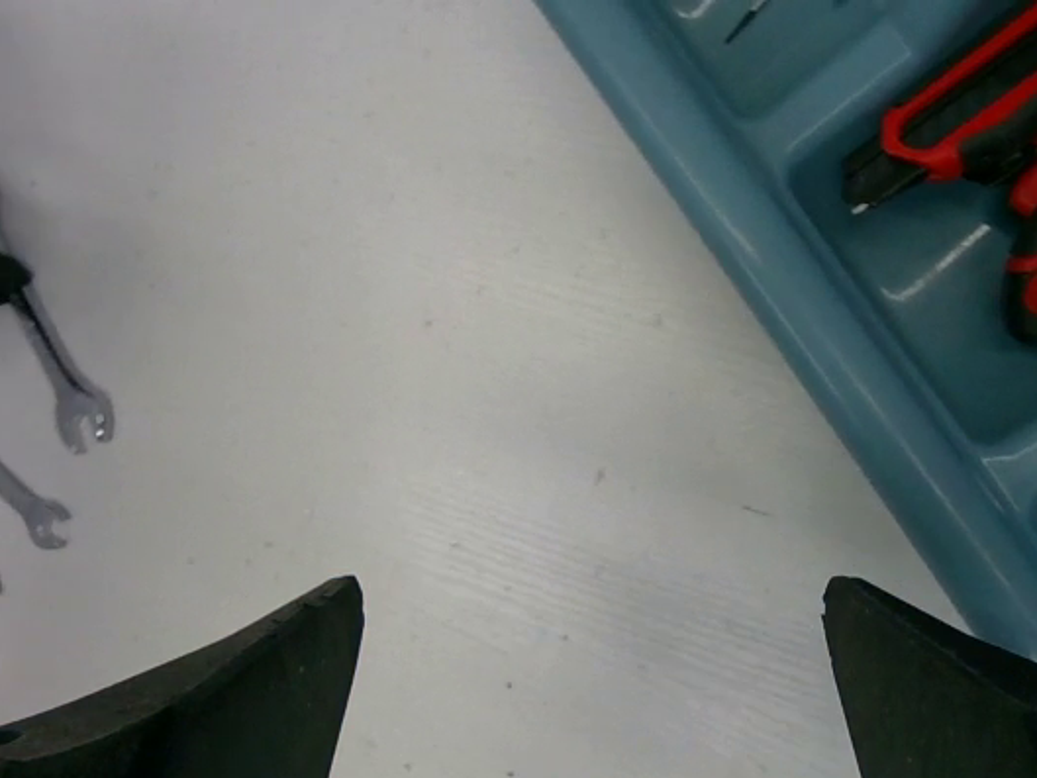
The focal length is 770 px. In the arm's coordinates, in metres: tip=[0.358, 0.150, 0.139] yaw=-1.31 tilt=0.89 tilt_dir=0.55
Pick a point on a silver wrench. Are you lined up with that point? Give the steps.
Silver wrench: at (83, 402)
Going straight down, the gripper lands at: (726, 534)
Offset right in the image ≈ -0.333 m
Offset up in the image ≈ 0.063 m
Image right, in the arm's axes = (cos(yaw), sin(yaw)) = (cos(-1.31), sin(-1.31)) = (0.258, -0.966)
Image up, in the arm's axes = (-sin(yaw), cos(yaw)) = (0.966, 0.258)
Move = offset right × image right + offset up × image up = -0.333 × (0.258, -0.966) + 0.063 × (0.966, 0.258) = (-0.025, 0.338) m
Goal = tip + move = (0.358, 0.150) + (-0.025, 0.338) = (0.333, 0.488) m
Distance to move = √((-0.025)² + 0.338²) = 0.339 m
Lined up (within 0.02 m)? 0.339 ≥ 0.02, so no
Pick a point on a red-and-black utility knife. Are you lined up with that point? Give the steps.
Red-and-black utility knife: at (971, 122)
Going straight down, the gripper lands at: (726, 534)
Offset right in the image ≈ 0.080 m
Offset up in the image ≈ 0.121 m
Image right, in the arm's axes = (cos(yaw), sin(yaw)) = (cos(-1.31), sin(-1.31)) = (0.258, -0.966)
Image up, in the arm's axes = (-sin(yaw), cos(yaw)) = (0.966, 0.258)
Move = offset right × image right + offset up × image up = 0.080 × (0.258, -0.966) + 0.121 × (0.966, 0.258) = (0.138, -0.046) m
Goal = tip + move = (0.358, 0.150) + (0.138, -0.046) = (0.496, 0.104) m
Distance to move = √(0.138² + (-0.046)²) = 0.145 m
Lined up (within 0.02 m)? 0.145 ≥ 0.02, so no
